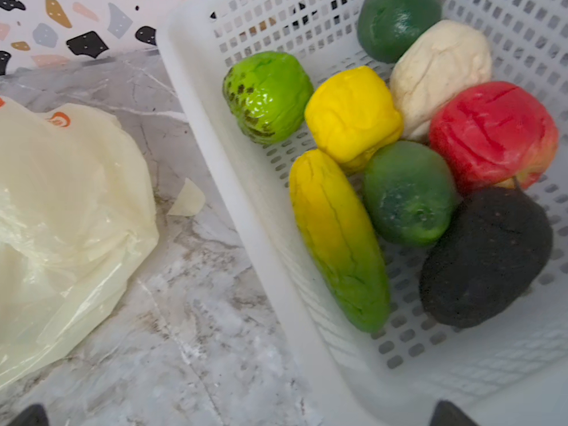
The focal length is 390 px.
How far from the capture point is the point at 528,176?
0.879ft

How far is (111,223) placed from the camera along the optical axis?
0.851ft

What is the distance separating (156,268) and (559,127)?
0.325 metres

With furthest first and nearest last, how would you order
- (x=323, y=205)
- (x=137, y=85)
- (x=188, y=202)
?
(x=137, y=85)
(x=188, y=202)
(x=323, y=205)

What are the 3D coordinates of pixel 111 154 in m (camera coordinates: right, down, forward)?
(-0.140, -0.045, 0.297)

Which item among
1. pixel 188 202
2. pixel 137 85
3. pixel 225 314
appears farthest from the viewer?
pixel 137 85

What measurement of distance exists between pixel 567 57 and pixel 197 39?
0.909ft

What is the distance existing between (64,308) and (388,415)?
0.237 meters

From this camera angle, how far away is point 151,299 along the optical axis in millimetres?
314

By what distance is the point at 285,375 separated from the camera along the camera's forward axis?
27.0 cm

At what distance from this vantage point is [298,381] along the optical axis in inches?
10.49

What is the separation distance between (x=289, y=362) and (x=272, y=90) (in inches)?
7.52

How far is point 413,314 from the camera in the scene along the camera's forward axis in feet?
0.885

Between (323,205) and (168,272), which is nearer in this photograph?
(323,205)

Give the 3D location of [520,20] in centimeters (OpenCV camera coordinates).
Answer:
(17.0, -13.2, 29.9)

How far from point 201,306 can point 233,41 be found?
22.6cm

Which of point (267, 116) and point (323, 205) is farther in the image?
point (267, 116)

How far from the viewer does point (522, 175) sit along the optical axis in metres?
0.262

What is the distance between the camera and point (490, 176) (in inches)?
10.17

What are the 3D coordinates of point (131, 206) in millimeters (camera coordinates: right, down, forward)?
(-115, -5, 278)

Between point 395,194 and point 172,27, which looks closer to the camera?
point 395,194

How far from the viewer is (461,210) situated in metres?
0.246

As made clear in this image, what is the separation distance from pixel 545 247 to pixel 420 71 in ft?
0.456
